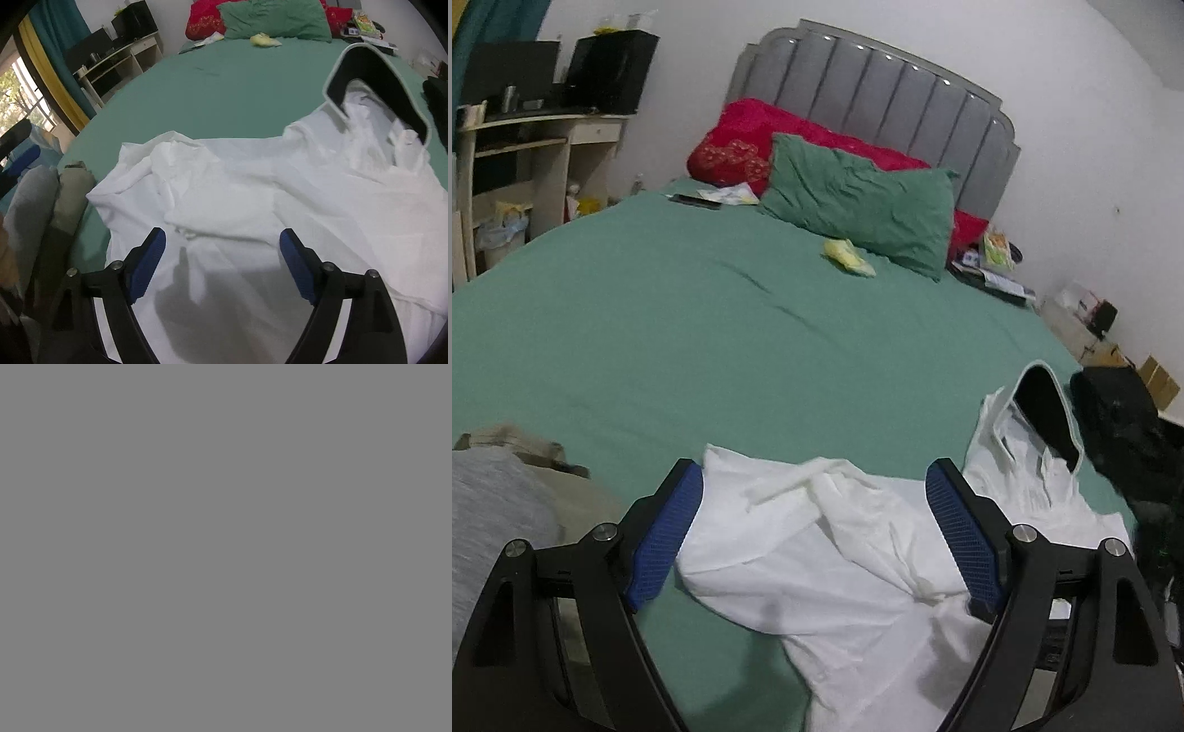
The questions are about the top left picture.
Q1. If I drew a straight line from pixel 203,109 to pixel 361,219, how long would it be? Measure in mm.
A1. Roughly 344 millimetres.

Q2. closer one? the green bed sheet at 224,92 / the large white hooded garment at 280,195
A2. The large white hooded garment.

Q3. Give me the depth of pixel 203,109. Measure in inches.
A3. Roughly 13.6 inches.

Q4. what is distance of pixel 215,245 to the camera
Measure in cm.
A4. Roughly 16.9 centimetres.

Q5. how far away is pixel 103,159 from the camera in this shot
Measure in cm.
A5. Roughly 37.5 centimetres.

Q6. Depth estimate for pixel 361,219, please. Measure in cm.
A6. Roughly 13.6 centimetres.

